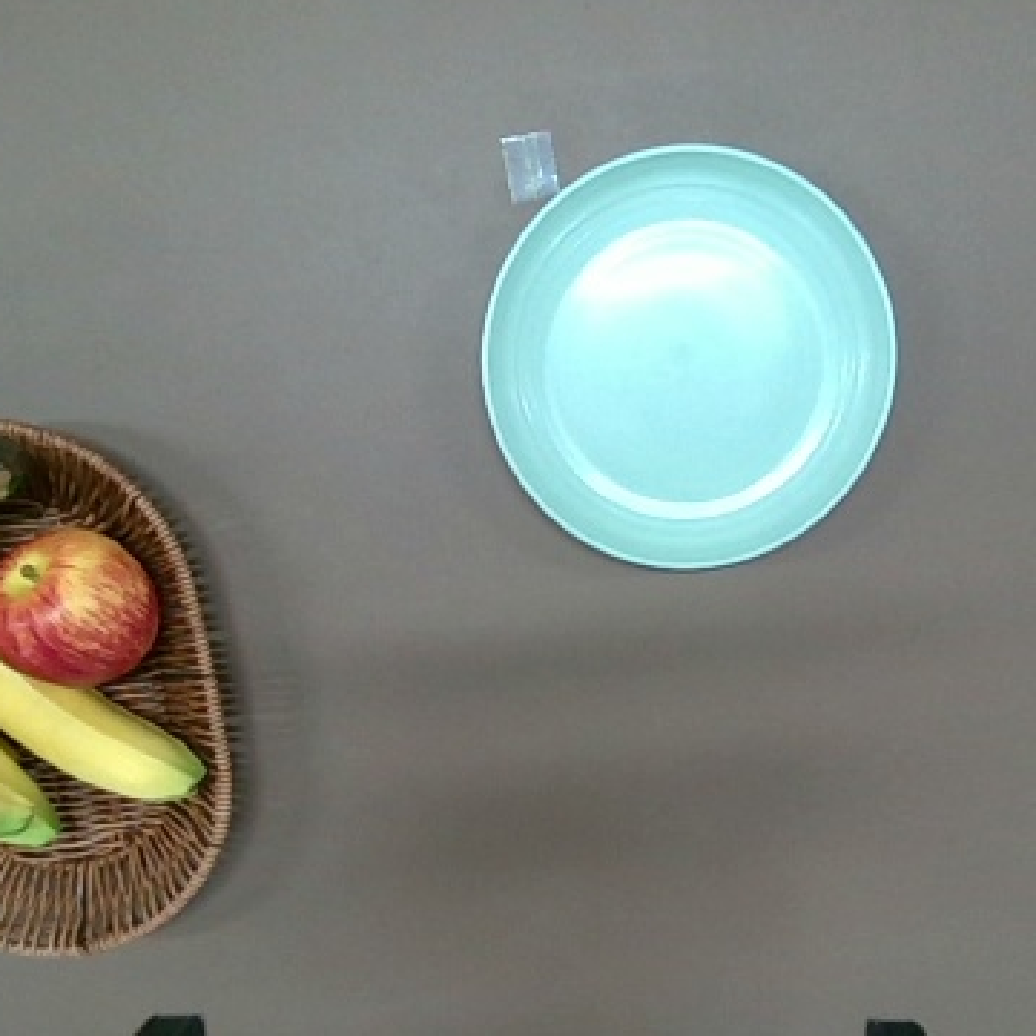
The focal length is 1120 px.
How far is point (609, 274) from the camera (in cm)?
53.8
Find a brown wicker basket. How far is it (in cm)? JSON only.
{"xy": [130, 862], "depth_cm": 59.1}
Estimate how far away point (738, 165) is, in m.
0.517
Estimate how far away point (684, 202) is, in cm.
52.9
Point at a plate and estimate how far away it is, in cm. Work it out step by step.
Pixel: (693, 345)
Edges: (690, 144), (690, 566)
Size in the image = 566 − 144 = 422 px
True size ≈ 19.9 cm
Depth = focal length × true size ÷ size in the image = 1120 × 19.9 ÷ 422 = 52.8 cm
